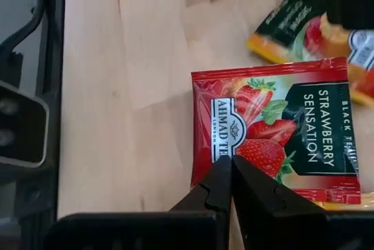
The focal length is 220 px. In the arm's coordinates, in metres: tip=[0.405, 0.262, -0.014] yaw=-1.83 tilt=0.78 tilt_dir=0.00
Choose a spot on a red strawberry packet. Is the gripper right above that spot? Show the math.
Red strawberry packet: pixel (278, 135)
Spot straight below the gripper: (235, 164)
Offset right in the picture ≈ 0.020 m
Offset up in the picture ≈ 0.009 m
Picture right, in the arm's axes = (cos(yaw), sin(yaw)) = (cos(-1.83), sin(-1.83)) = (-0.256, -0.967)
Picture up, in the arm's axes = (-sin(yaw), cos(yaw)) = (0.967, -0.256)
Move = offset right · picture right + offset up · picture up = 0.020 · (-0.256, -0.967) + 0.009 · (0.967, -0.256) = (0.004, -0.022) m
New position = tip + move = (0.405, 0.262) + (0.004, -0.022) = (0.409, 0.240) m
Distance to move = √(0.004² + (-0.022)²) = 0.022 m
Lined up (within 0.02 m)? 0.022 ≥ 0.02, so no
